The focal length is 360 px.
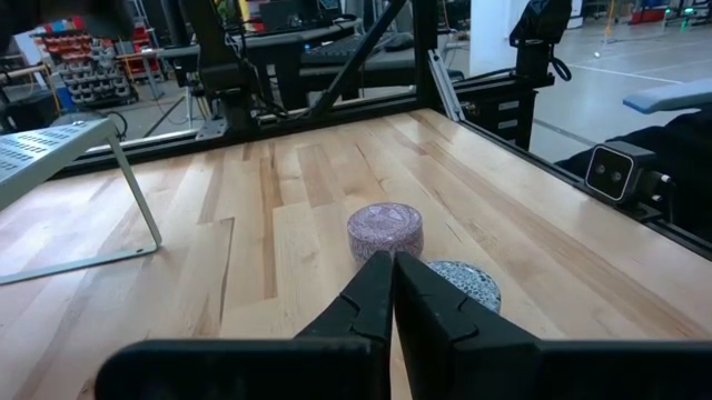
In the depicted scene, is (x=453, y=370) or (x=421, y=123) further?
(x=421, y=123)

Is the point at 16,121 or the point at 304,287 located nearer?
the point at 304,287

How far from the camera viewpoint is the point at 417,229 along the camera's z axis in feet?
0.931

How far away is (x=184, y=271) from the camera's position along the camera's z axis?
33.5 cm

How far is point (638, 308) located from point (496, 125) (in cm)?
57.9

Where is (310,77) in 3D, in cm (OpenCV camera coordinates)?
(-12.5, -32.8, 93.2)

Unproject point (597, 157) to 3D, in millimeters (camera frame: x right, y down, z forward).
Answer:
(228, -44, 341)

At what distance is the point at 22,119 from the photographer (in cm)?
314.3

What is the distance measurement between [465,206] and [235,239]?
0.244 metres

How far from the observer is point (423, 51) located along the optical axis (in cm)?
67.1

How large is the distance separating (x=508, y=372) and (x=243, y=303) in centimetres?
27.9

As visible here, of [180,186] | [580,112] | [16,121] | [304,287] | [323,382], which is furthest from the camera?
[16,121]

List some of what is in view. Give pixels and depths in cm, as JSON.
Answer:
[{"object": "lavender holder", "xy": [385, 231], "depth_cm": 28.1}]

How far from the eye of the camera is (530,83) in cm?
73.6

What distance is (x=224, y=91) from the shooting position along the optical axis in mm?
627

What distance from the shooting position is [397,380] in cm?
21.5

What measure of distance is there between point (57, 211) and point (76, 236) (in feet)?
0.365

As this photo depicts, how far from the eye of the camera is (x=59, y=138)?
276 mm
